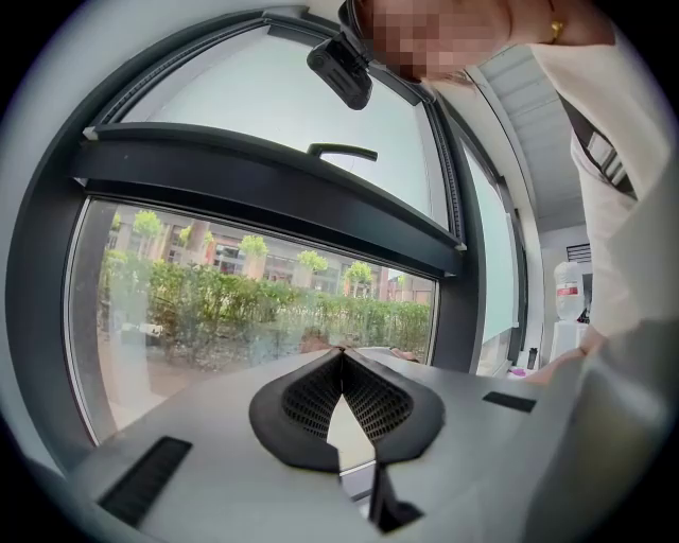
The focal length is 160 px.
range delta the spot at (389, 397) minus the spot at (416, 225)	-0.22 m
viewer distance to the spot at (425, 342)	0.41 m
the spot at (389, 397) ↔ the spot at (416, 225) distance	0.30 m
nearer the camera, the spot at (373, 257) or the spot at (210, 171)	the spot at (210, 171)
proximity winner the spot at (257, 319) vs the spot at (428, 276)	the spot at (257, 319)
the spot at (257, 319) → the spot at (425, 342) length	0.44 m
